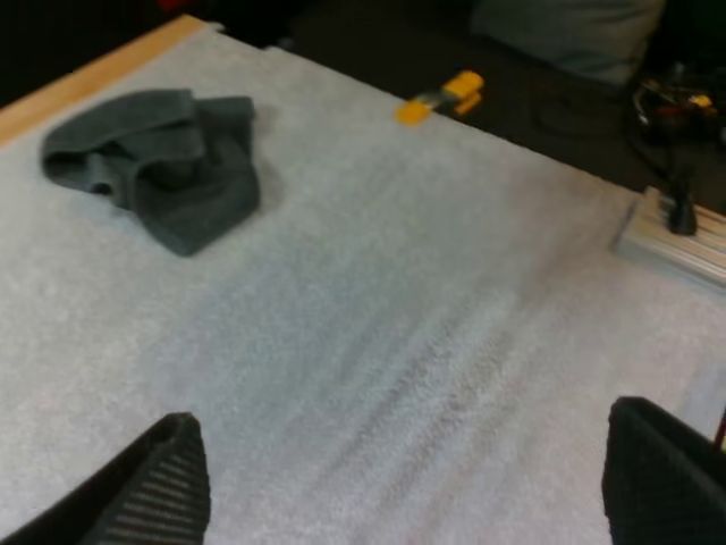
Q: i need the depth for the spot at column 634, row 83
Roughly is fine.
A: about 122cm
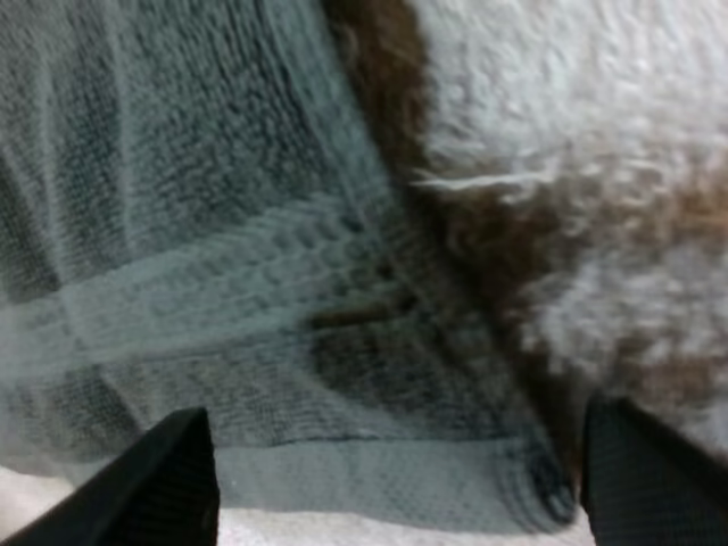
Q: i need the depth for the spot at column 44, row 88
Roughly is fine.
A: about 16cm
